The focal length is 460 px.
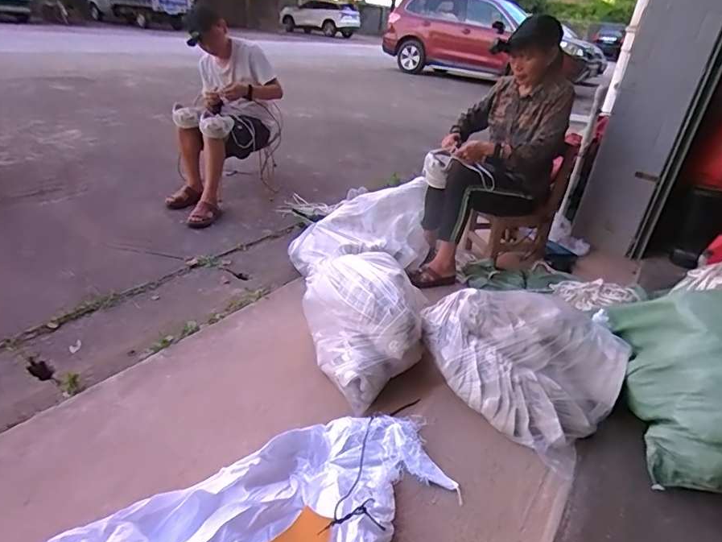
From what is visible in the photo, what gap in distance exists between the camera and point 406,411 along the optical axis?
1330 mm

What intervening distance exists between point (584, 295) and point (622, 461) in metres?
0.710

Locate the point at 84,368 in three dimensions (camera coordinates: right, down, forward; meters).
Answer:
(-0.846, 0.298, 1.404)

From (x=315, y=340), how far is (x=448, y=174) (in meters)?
0.901

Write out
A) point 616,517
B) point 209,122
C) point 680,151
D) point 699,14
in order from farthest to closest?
1. point 209,122
2. point 680,151
3. point 699,14
4. point 616,517

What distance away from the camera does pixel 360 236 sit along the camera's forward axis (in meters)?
2.058

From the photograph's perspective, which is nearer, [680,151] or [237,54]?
[680,151]

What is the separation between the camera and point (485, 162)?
195.8 cm

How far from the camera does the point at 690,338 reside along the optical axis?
1.137m

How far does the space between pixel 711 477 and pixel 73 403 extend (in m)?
1.569

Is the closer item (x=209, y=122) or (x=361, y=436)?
(x=361, y=436)

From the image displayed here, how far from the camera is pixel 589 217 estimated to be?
242.7cm

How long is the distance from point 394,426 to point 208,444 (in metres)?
0.469

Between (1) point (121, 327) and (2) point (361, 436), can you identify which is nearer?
(2) point (361, 436)

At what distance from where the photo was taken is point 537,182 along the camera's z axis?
2.032 metres

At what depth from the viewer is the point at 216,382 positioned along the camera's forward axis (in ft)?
4.395

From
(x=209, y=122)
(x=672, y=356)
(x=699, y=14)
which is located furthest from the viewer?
(x=209, y=122)

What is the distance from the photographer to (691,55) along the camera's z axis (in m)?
1.916

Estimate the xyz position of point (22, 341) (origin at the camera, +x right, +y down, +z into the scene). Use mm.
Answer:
(-1092, 226, 1476)

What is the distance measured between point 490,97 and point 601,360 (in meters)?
1.318

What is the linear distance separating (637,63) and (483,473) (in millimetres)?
1901

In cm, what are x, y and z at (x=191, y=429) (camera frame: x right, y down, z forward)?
(-43.6, 40.8, 118.5)

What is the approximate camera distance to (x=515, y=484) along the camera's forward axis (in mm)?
1107
